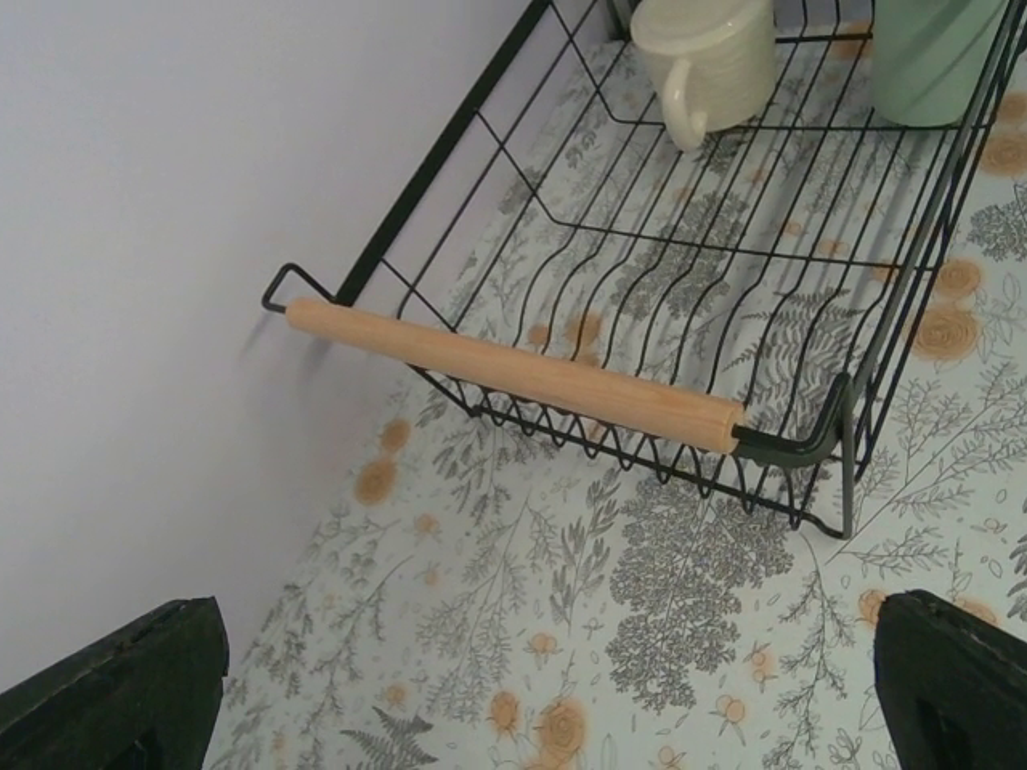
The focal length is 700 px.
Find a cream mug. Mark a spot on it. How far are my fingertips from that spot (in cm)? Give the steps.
Where the fingertips would meet: at (545, 634), depth ≈ 9.5 cm
Cream mug: at (702, 39), depth ≈ 48.0 cm
Forward = object depth − fingertip depth = 48.0 − 9.5 = 38.5 cm
Right of the fingertips ≈ 11.6 cm
Down from the fingertips ≈ -27.4 cm
Straight-line distance = √(forward² + right² + down²) = √(38.5² + 11.6² + (-27.4)²) = 48.7 cm
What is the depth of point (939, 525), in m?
0.37
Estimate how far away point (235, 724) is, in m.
0.49
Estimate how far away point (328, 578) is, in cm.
52.5
